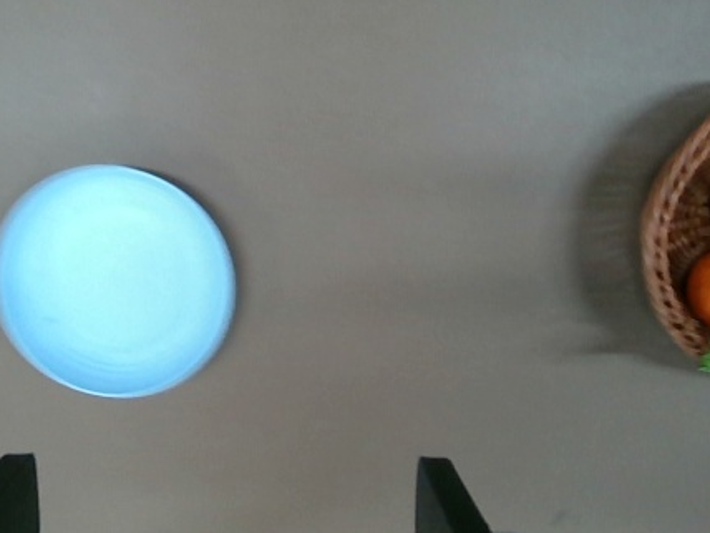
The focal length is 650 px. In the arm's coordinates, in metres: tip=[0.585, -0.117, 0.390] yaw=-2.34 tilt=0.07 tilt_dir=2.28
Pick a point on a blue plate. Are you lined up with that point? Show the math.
Blue plate: pixel (113, 281)
Where the gripper would land: (258, 253)
Offset right in the picture: about -0.125 m
Offset up in the picture: about -0.021 m
Picture right, in the arm's axes = (cos(yaw), sin(yaw)) = (cos(-2.34), sin(-2.34)) = (-0.696, -0.718)
Picture up, in the arm's axes = (-sin(yaw), cos(yaw)) = (0.718, -0.696)
Move = offset right * picture right + offset up * picture up = -0.125 * (-0.696, -0.718) + (-0.021) * (0.718, -0.696) = (0.072, 0.104) m
Target = tip + move = (0.585, -0.117) + (0.072, 0.104) = (0.657, -0.013) m
Distance to move = sqrt(0.072^2 + 0.104^2) = 0.126 m
Lined up (within 0.02 m)? 0.126 >= 0.02, so no
